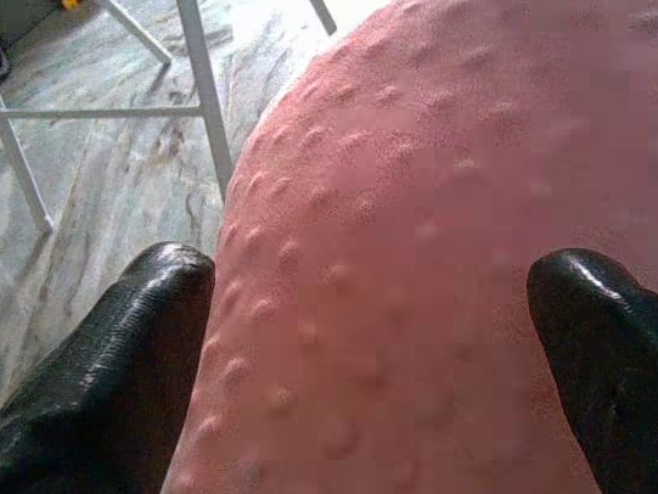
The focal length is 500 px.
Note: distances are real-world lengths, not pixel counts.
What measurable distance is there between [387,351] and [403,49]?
97mm

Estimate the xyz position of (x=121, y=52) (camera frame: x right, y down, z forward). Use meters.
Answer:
(-0.468, -0.437, 1.118)

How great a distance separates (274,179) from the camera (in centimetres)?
15.6

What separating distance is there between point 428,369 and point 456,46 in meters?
0.093

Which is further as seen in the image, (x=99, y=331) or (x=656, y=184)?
(x=656, y=184)

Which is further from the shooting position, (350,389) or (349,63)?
(349,63)

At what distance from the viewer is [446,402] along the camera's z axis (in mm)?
94

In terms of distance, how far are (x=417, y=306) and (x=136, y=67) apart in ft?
3.630

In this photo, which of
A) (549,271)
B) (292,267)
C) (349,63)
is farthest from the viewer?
(349,63)

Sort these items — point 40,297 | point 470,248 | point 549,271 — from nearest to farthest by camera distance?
1. point 549,271
2. point 470,248
3. point 40,297

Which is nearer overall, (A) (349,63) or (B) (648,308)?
(B) (648,308)

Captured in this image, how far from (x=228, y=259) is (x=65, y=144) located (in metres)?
0.972

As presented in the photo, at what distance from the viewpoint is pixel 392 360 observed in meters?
0.103

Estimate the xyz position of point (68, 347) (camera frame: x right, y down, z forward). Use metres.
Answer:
(-0.034, 0.013, 0.065)

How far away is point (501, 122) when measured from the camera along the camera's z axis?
0.120 metres

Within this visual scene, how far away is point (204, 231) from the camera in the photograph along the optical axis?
70.2 cm

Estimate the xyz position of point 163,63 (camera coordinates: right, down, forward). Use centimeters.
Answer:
(-33.8, -37.5, 101.7)

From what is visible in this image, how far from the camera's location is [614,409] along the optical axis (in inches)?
2.71

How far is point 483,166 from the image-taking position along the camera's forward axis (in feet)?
0.384

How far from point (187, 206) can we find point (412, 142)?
658 millimetres

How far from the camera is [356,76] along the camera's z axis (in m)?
0.160

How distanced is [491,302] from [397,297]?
0.021m

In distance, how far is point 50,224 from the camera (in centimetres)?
84.2
